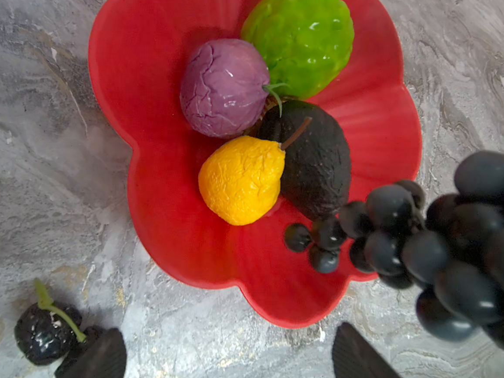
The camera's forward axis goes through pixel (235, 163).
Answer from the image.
Input: What would the coordinates of the bumpy green ball be in the camera's reference frame (x right, y down, z forward), in centimeters?
Output: (4.3, -8.6, 18.0)
Input: Taking the point where the gripper's fingers meet when closed as the origin, give the x, y, z location of the dark avocado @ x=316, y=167 in centimeters along the camera axes, x right, y down, z forward.
Output: (5.8, -5.5, 9.7)
